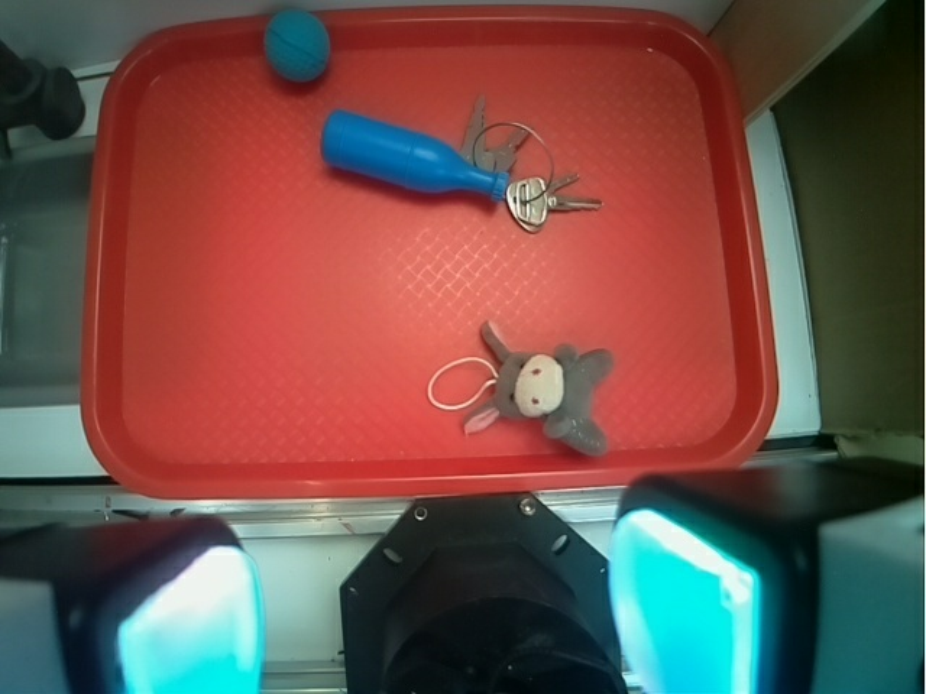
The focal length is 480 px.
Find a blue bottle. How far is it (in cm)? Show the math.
Position in the image: (402, 158)
Endpoints: (323, 134), (505, 187)
Span in pixels = sqrt((505 - 323)^2 + (187 - 134)^2) = 190 px
Real span ≈ 12.2 cm
Depth = focal length * real span / span in pixels = 480 * 12.2 / 190 = 30.8 cm
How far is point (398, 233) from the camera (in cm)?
32.4
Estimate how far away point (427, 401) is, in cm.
31.7
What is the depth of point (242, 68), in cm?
33.2
